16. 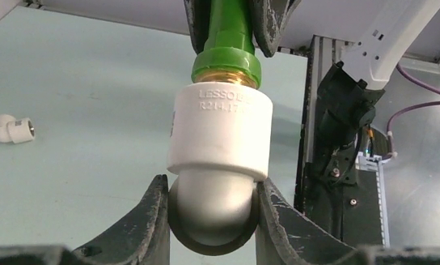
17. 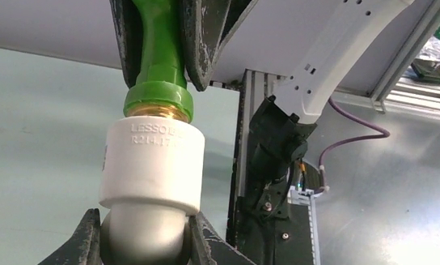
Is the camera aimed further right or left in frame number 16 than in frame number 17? left
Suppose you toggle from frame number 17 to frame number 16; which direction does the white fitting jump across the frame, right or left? right
